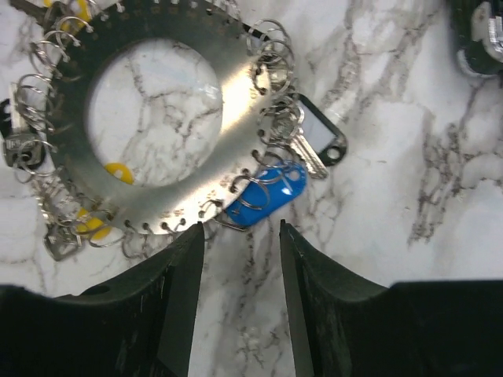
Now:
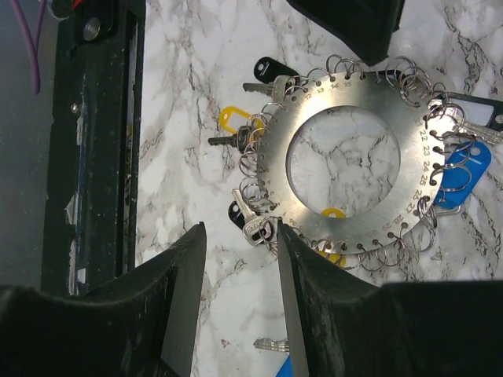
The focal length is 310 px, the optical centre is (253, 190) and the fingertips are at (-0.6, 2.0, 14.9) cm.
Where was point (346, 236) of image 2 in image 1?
[119, 205]
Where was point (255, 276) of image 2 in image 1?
[0, 205]
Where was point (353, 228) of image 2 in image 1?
[131, 199]
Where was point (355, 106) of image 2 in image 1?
[203, 56]
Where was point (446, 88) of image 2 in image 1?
[305, 89]
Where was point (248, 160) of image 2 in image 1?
[46, 52]
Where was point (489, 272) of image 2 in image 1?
[241, 302]
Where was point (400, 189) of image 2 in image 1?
[198, 180]
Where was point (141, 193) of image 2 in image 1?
out of view
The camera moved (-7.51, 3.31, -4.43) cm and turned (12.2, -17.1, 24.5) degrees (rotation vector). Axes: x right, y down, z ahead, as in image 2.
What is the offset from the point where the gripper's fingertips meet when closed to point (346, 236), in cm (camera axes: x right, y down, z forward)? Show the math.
Same point in image 1: (119, 205)
Lens distortion: small
With the camera's turn undone = (119, 205) rotated by (-12.2, 17.1, -24.5) degrees = (244, 302)
Disparity in x = 244 - 346 = -102 px
Pixels from centre = 244 - 253 = -9 px
Depth = (focal length * move right - pixels from centre * move ahead) / disparity = (310 * (-7.51) - (-9) * (-4.43)) / (-102) = (-2328.1 - 39.87) / (-102) = -2367.97 / (-102) = 23.2 cm
Right of the camera = (x - centre x) * depth / focal length = (346 - 253) * 23.2 / 310 = 7.0 cm
Down from the camera = (y - centre y) * depth / focal length = (236 - 190) * 23.2 / 310 = 3.4 cm
From the fingertips = (right, down, depth) - fingertips = (7.0, 3.4, 23.2) - (-0.6, 2.0, 14.9) = (7.6, 1.4, 8.3) cm
Between the fingers? no
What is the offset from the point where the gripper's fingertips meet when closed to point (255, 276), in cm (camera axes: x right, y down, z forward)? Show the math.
Same point in image 1: (0, 205)
Lens distortion: small
With the camera's turn undone = (0, 205) rotated by (-12.2, 17.1, -24.5) degrees = (152, 340)
Disparity in x = 152 - 255 = -103 px
Pixels from centre = 152 - 253 = -101 px
Depth = (focal length * move right - pixels from centre * move ahead) / disparity = (310 * (-7.51) - (-101) * (-4.43)) / (-103) = (-2328.1 - 447.43) / (-103) = -2775.53 / (-103) = 26.9 cm
Right of the camera = (x - centre x) * depth / focal length = (255 - 253) * 26.9 / 310 = 0.2 cm
Down from the camera = (y - centre y) * depth / focal length = (276 - 190) * 26.9 / 310 = 7.5 cm
From the fingertips = (right, down, depth) - fingertips = (0.2, 7.5, 26.9) - (-0.6, 2.0, 14.9) = (0.8, 5.5, 12.0) cm
Between the fingers? no
